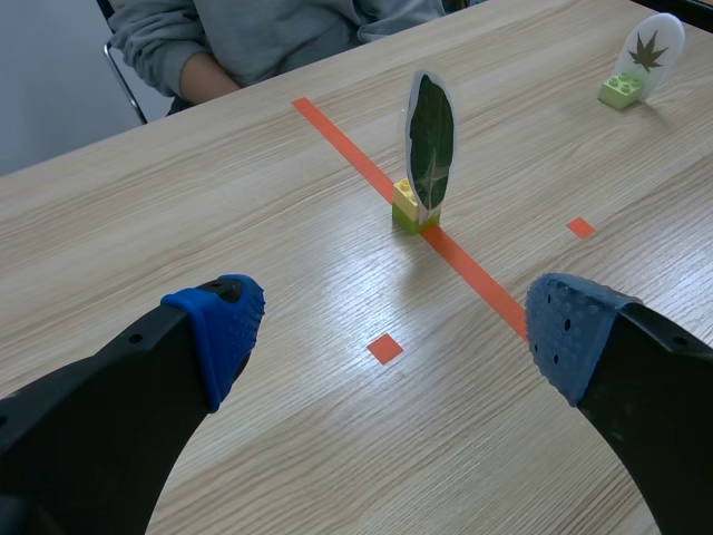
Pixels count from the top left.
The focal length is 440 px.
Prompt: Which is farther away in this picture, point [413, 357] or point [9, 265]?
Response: point [9, 265]

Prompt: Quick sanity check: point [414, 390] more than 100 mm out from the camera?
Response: Yes

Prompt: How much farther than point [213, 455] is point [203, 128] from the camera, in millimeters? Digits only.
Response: 198

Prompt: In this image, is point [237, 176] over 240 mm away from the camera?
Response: Yes

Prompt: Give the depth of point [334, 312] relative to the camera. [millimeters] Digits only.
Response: 347

